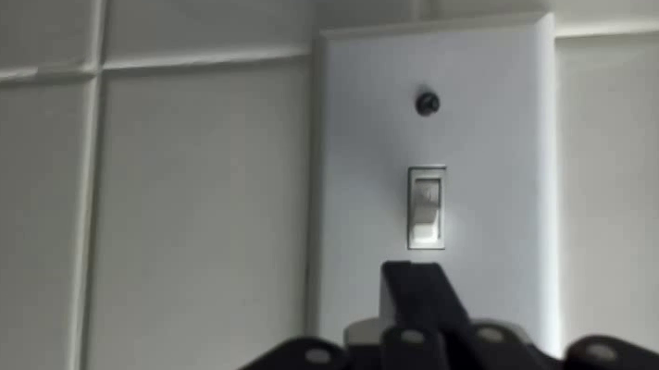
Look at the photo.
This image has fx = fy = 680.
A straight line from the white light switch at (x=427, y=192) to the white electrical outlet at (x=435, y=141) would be 0.015 m long.
